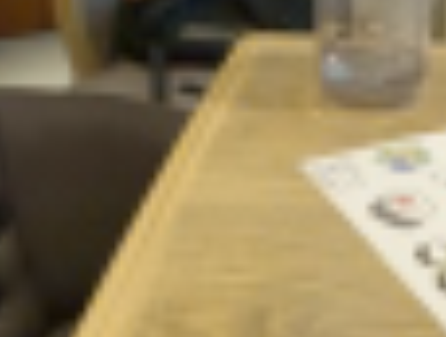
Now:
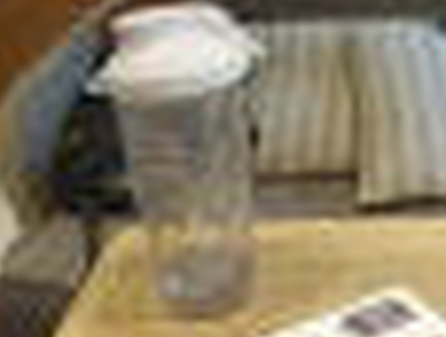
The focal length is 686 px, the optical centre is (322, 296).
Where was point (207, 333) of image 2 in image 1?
[377, 122]
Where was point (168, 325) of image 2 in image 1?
[330, 112]
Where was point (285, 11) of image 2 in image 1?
out of view
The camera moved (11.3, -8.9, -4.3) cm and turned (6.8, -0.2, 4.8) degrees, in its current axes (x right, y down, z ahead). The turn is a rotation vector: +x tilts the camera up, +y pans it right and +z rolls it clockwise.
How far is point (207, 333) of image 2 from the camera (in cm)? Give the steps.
Same point in image 1: (377, 122)
Lens distortion: small
Corrected for the turn = (377, 122) rotated by (-6.8, 0.2, -4.8) degrees = (367, 202)
Parallax in x = 367 - 207 = 160 px
Pixels from centre = 367 - 322 = 45 px
Depth = (focal length * move right - pixels from centre * move ahead) / parallax = (686 * 11.3 - 45 * (-4.3)) / 160 = (7751.8 - (-193.5)) / 160 = 7945.3 / 160 = 49.7 cm
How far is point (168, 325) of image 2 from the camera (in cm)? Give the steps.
Same point in image 1: (330, 112)
Lens distortion: small
Corrected for the turn = (330, 112) rotated by (-6.8, 0.2, -4.8) degrees = (320, 197)
Parallax in x = 320 - 168 = 152 px
Pixels from centre = 320 - 322 = -2 px
Depth = (focal length * move right - pixels from centre * move ahead) / parallax = (686 * 11.3 - (-2) * (-4.3)) / 152 = (7751.8 - 8.6) / 152 = 7743.2 / 152 = 50.9 cm
